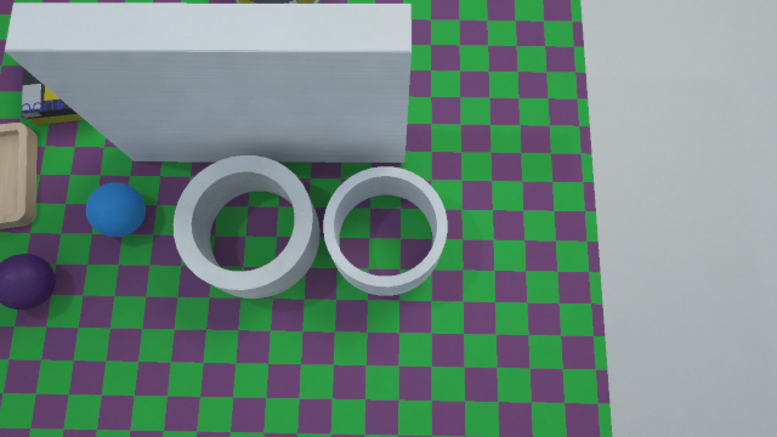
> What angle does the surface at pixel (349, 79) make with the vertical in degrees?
around 0 deg
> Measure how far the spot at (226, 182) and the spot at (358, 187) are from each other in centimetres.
around 10.2 cm
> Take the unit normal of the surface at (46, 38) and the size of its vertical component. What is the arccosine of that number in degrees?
around 0 deg
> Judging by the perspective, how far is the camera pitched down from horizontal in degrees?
around 75 deg
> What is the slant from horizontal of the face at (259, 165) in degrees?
around 1 deg
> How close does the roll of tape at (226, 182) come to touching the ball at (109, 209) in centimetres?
around 3.6 cm
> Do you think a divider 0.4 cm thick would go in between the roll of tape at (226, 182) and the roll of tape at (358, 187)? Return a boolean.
true
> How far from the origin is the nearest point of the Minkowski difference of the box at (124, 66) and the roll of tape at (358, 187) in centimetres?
around 2.0 cm
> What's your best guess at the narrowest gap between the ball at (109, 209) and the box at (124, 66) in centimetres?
around 2.7 cm
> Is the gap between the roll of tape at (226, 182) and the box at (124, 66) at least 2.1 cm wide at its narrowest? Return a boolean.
false
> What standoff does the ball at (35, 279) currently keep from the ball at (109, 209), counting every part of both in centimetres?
around 4.3 cm
